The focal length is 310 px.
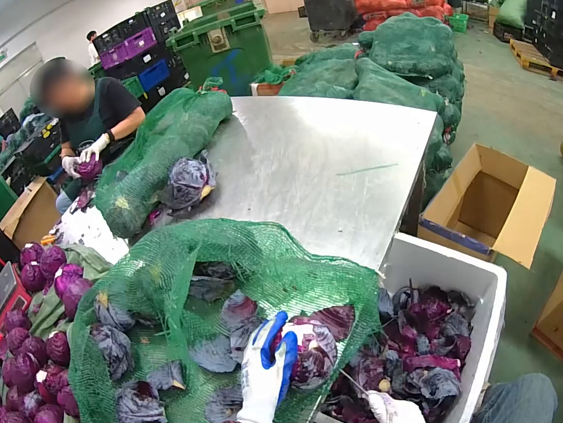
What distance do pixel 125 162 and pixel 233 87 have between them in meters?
1.498

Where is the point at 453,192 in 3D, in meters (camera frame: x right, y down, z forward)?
(0.686, -0.098, 1.123)

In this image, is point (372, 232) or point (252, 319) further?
point (372, 232)

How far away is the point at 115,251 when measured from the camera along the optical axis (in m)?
0.891

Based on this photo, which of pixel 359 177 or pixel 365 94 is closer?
pixel 359 177

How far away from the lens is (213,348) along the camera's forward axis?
0.545 m

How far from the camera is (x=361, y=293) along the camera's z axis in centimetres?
54.4

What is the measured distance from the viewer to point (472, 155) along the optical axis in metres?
1.211

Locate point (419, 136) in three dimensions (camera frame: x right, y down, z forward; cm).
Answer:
(41.9, -24.5, 88.4)

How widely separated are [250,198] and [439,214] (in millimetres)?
701

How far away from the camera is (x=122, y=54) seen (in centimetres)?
286.9

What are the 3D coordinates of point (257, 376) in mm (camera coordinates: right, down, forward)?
(-37, 222, 383)

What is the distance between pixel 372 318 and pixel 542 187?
1015 mm

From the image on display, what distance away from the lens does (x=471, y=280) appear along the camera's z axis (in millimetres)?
814

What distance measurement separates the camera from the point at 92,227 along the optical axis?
1.027 meters

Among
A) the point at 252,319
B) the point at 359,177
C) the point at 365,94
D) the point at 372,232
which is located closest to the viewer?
the point at 252,319

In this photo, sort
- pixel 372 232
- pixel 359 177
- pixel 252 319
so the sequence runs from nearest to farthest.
pixel 252 319, pixel 372 232, pixel 359 177

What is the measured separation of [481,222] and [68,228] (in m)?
2.129

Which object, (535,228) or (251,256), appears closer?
(251,256)

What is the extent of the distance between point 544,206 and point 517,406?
33.86 inches

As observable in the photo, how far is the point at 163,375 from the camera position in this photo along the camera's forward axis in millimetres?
519

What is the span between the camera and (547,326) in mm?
912

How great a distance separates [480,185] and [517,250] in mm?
672
